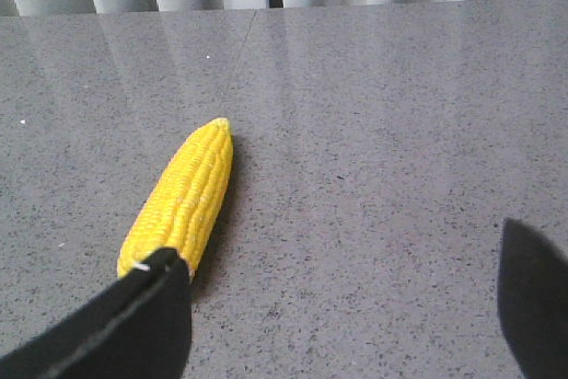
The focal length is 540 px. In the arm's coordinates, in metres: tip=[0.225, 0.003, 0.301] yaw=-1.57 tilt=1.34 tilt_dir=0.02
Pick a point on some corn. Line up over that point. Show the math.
Corn: at (176, 218)
Spot straight below the gripper: below the picture
Error right in the picture ≈ -0.118 m
Error up in the picture ≈ 0.175 m
Picture right, in the arm's axes = (cos(yaw), sin(yaw)) = (cos(-1.57), sin(-1.57)) = (0.001, -1.000)
Picture up, in the arm's axes = (-sin(yaw), cos(yaw)) = (1.000, 0.001)
Move = error right * picture right + error up * picture up = -0.118 * (0.001, -1.000) + 0.175 * (1.000, 0.001) = (0.175, 0.118) m
Target = tip + move = (0.225, 0.003) + (0.175, 0.118) = (0.400, 0.121) m
Distance to move = sqrt(0.175^2 + 0.118^2) = 0.211 m
Lined up to begin with (within 0.02 m)? 0.211 >= 0.02, so no
